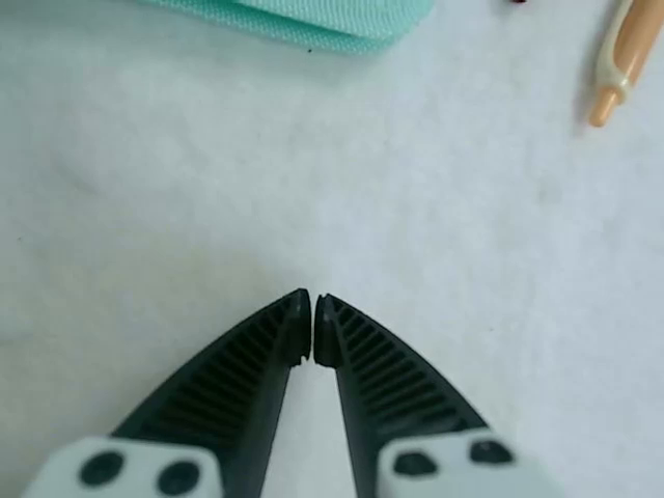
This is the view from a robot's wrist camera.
What's the camera depth reading for pixel [644, 28] in cm? Just the number.

19.4

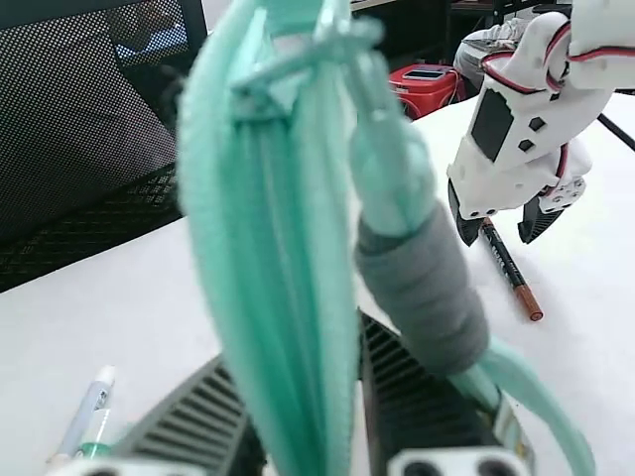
What's the camera depth reading for pixel [63, 349] in cm? Just the number.

32.2

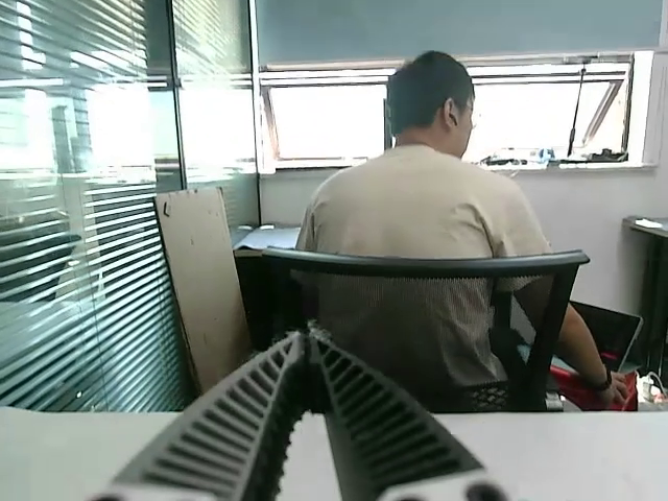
What's the camera depth reading for pixel [282, 52] in cm? Just the number.

232.4

